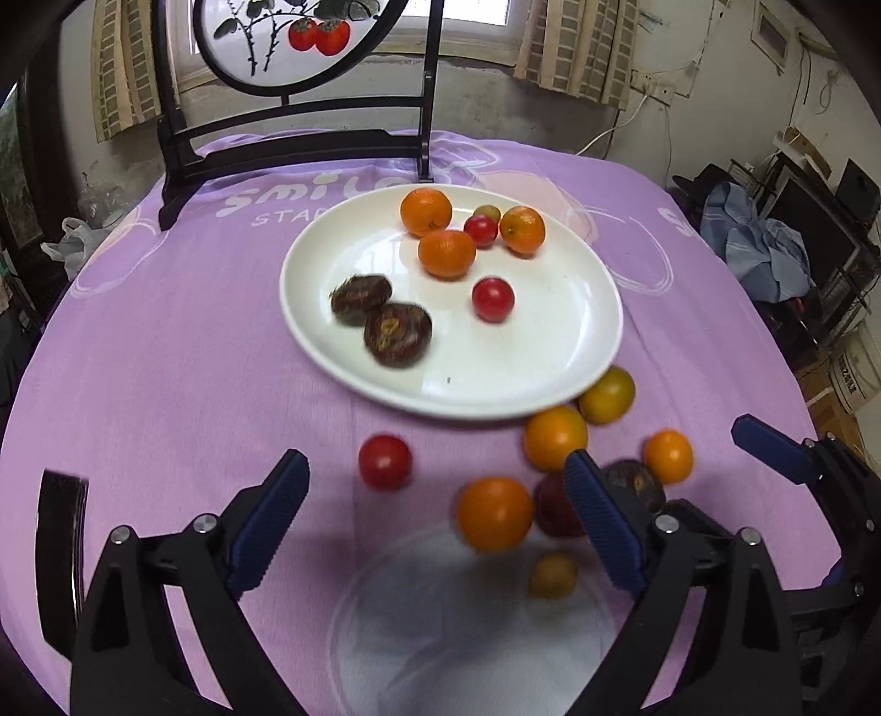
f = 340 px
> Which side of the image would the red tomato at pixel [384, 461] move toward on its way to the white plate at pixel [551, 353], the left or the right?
Right.
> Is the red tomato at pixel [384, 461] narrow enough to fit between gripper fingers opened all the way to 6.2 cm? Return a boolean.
True
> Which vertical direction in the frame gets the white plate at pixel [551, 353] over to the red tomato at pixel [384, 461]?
Down.
